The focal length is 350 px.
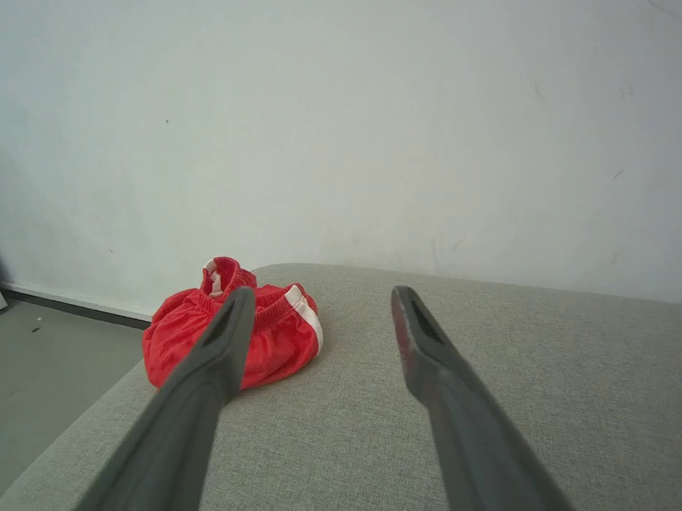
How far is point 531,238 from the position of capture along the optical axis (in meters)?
0.560

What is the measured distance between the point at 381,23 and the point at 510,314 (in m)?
0.415

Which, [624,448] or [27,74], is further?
[27,74]

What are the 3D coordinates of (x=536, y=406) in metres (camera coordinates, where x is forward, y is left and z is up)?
(0.273, -0.153, -0.118)

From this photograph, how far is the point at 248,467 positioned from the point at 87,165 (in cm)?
80.4

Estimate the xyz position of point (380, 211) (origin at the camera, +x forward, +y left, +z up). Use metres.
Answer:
(0.622, -0.070, 0.078)

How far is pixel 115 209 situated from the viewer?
0.811m

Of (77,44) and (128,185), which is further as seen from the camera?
(128,185)

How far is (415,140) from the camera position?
0.534m

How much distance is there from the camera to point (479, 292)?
43.3 cm

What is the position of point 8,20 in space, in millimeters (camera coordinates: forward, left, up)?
(645, 683, 483)

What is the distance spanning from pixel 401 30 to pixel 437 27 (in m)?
0.049

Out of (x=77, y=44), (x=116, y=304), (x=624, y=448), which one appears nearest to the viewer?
(x=624, y=448)

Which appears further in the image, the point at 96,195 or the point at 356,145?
the point at 96,195

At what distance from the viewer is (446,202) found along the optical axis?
0.573m

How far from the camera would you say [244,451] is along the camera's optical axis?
0.274 metres

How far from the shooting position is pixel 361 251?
0.680 metres

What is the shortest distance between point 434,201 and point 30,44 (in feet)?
2.835

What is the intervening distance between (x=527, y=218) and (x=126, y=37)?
75.5 cm

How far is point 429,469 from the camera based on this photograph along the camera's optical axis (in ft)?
0.791

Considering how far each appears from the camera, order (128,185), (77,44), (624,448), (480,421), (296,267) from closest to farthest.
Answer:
(480,421), (624,448), (296,267), (77,44), (128,185)

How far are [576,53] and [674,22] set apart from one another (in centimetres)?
10.3

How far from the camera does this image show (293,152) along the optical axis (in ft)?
2.005
